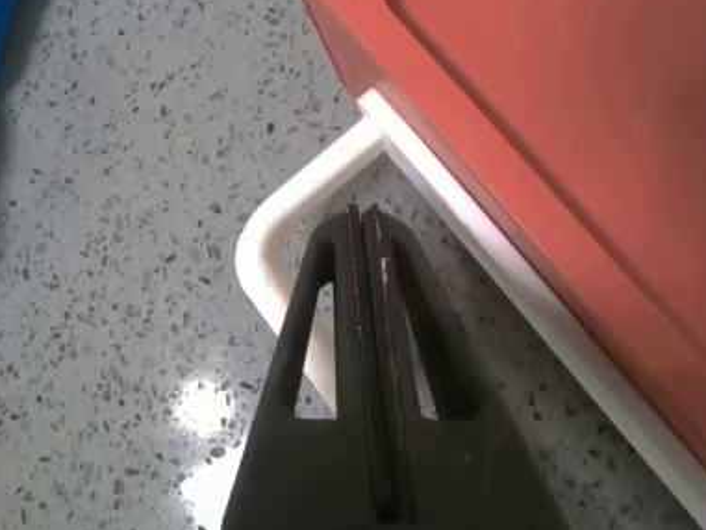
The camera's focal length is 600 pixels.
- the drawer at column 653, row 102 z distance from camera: 10.5 centimetres.
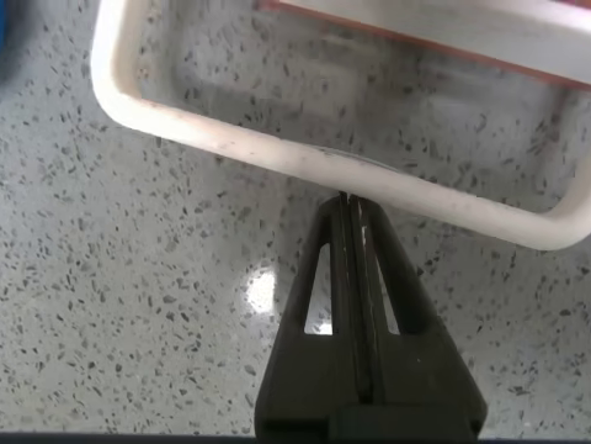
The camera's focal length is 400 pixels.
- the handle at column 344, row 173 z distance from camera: 11.1 centimetres.
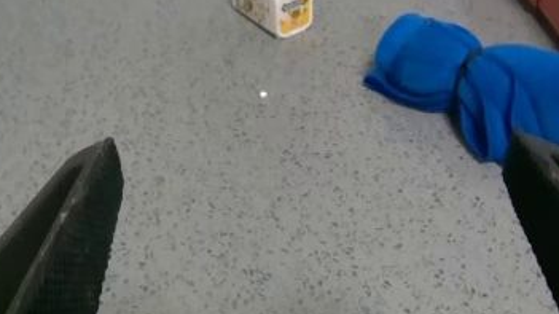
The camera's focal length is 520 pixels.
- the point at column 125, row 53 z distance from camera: 46.5 centimetres.
